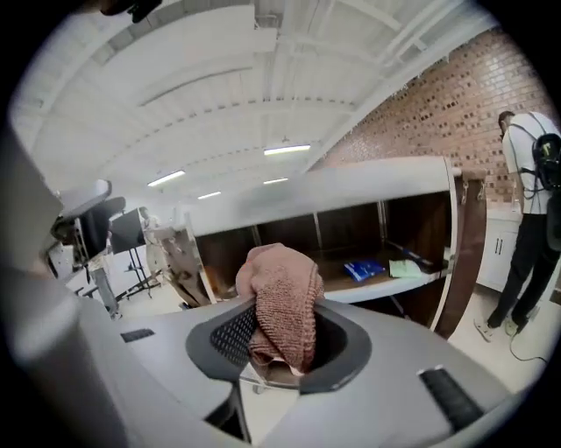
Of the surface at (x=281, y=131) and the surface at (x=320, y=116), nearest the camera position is the surface at (x=320, y=116).
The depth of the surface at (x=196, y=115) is 1.66 m.
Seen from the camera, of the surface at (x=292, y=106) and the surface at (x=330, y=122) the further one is the surface at (x=330, y=122).
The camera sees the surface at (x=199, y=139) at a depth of 2.33 m.
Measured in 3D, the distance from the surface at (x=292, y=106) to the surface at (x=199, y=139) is 2.06 m.
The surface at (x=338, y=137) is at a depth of 2.87 m.
